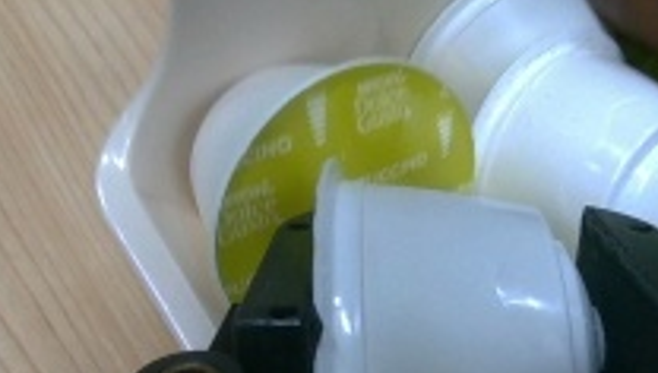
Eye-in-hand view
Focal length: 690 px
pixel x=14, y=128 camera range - 17.9 cm
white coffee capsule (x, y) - x=444, y=346
